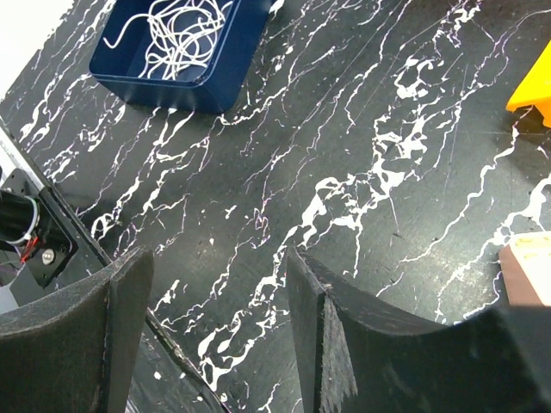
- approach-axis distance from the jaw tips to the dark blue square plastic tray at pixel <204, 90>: 25.2 cm.
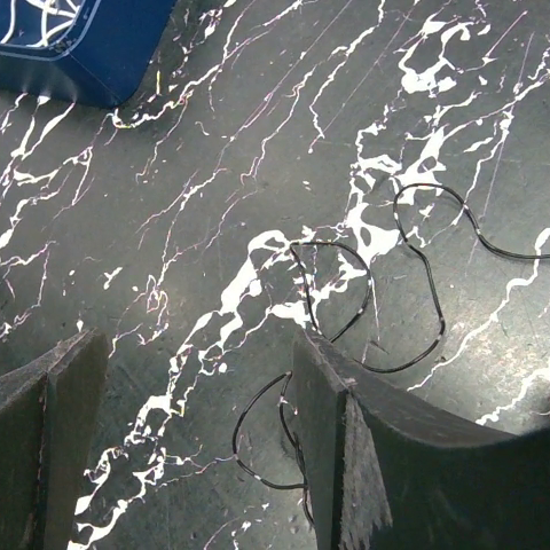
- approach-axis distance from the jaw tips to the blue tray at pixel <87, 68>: 20.1 cm.
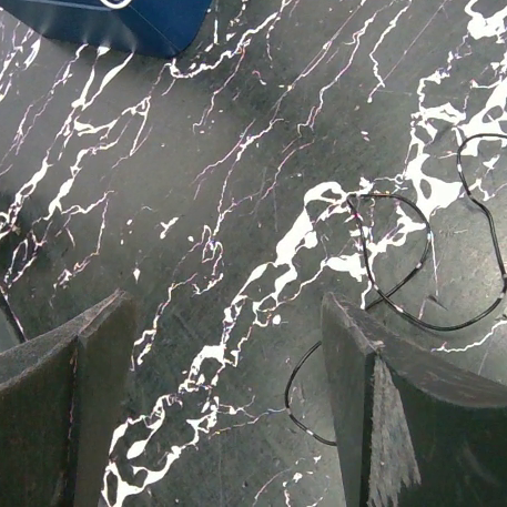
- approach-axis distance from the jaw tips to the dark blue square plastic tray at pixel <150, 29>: 20.6 cm.
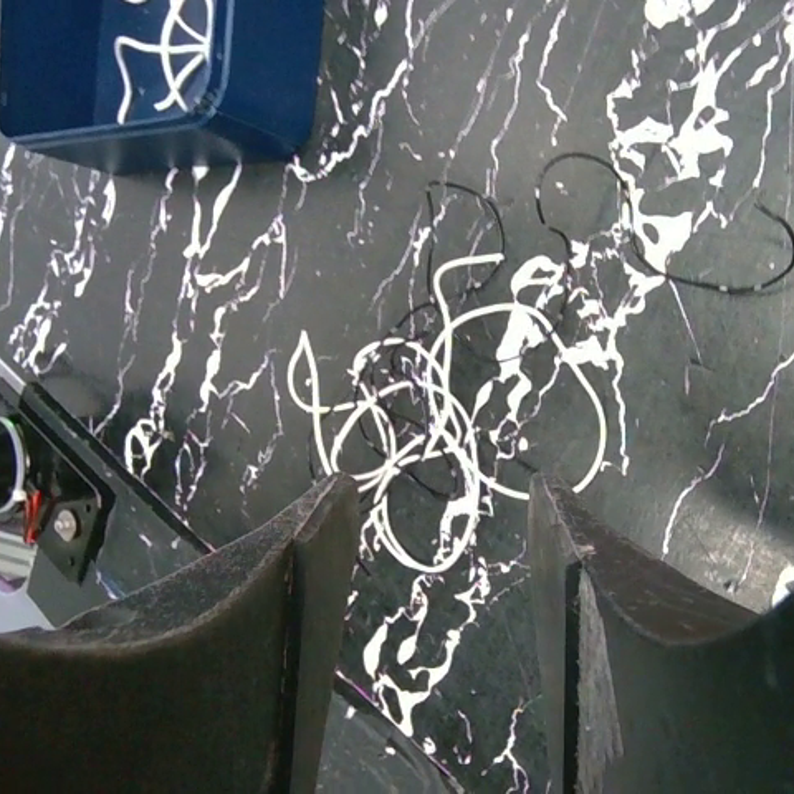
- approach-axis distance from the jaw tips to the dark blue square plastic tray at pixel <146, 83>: 32.7 cm.
